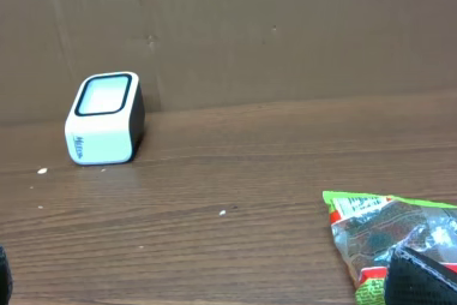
Q: What is the distance between the camera and the green snack packet at (439, 246)? I need it in metres. Number only.
A: 0.257
Q: Would you need to slide right to line up with the green snack packet at (439, 246)? (yes/no)
A: Yes.
